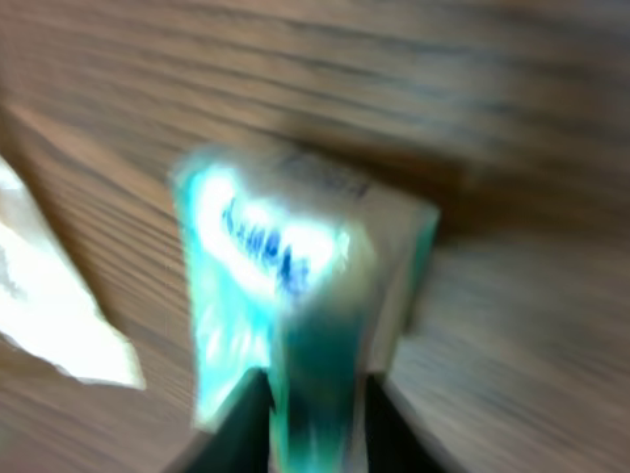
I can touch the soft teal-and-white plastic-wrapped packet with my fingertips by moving 0 cm left, 3 cm up and 2 cm forward.
